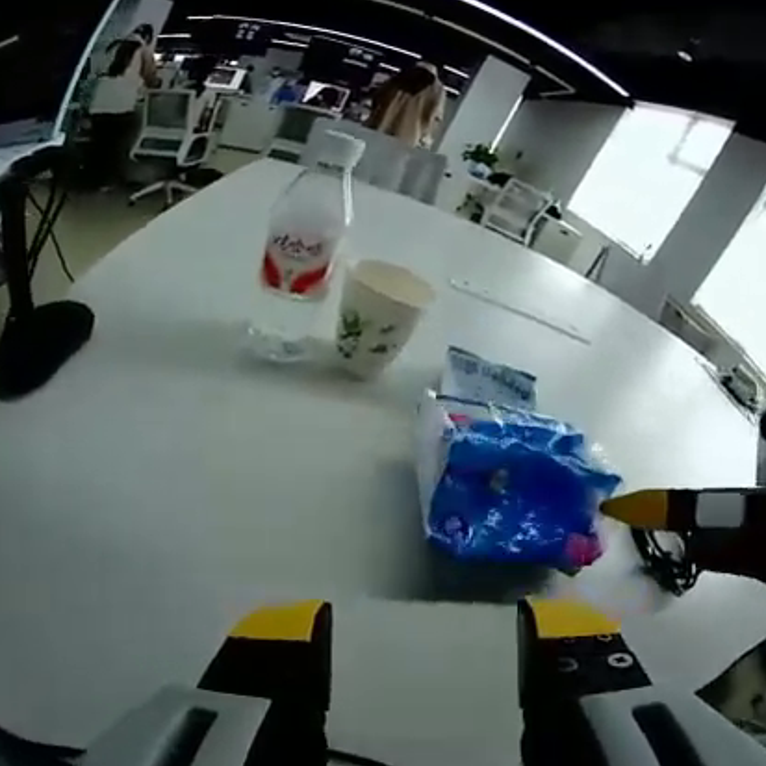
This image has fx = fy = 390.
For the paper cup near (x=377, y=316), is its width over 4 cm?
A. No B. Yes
B
